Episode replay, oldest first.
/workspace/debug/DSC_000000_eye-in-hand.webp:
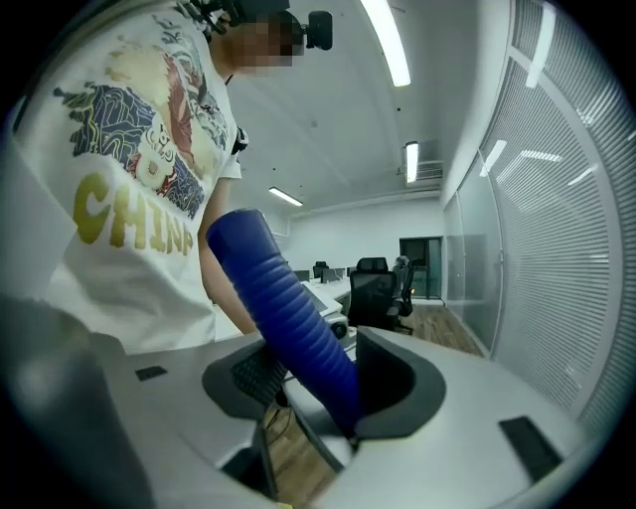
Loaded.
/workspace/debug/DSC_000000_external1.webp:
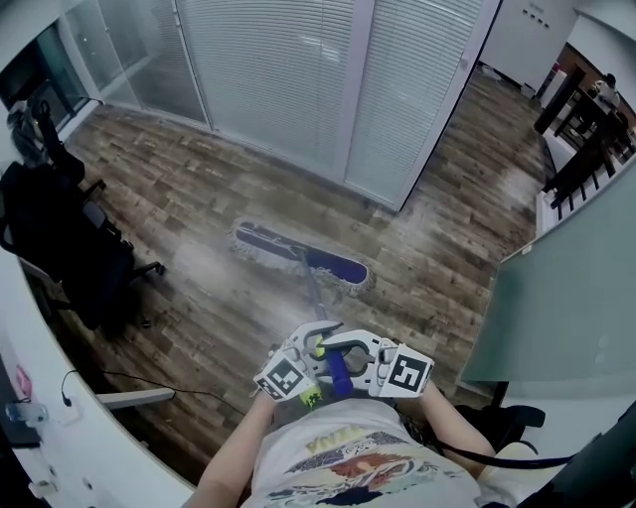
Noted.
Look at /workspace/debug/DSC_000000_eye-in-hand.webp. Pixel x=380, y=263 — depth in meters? 1.62
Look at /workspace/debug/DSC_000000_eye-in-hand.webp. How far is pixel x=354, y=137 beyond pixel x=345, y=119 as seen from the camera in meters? 0.47
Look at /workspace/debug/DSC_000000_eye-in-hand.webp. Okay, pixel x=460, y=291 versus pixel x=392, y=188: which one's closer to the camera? pixel x=460, y=291
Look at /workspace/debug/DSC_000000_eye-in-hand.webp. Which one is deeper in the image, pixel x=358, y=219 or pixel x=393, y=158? pixel x=358, y=219
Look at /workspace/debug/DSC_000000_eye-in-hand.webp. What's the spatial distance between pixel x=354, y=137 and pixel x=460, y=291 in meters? 3.74
